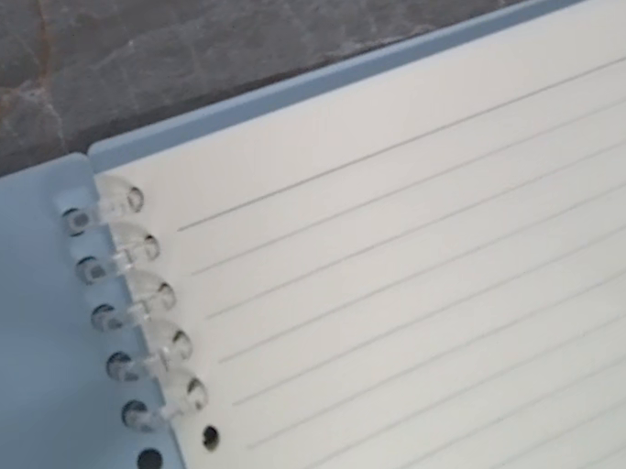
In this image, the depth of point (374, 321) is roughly 14.8 cm.
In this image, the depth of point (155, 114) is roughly 12.7 cm.
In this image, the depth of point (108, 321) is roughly 12.1 cm.
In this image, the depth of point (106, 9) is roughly 12.3 cm.
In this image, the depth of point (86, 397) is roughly 12.0 cm.
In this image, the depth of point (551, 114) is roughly 16.9 cm.
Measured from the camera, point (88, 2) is 12.1 cm away.
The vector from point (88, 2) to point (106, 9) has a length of 0.4 cm.
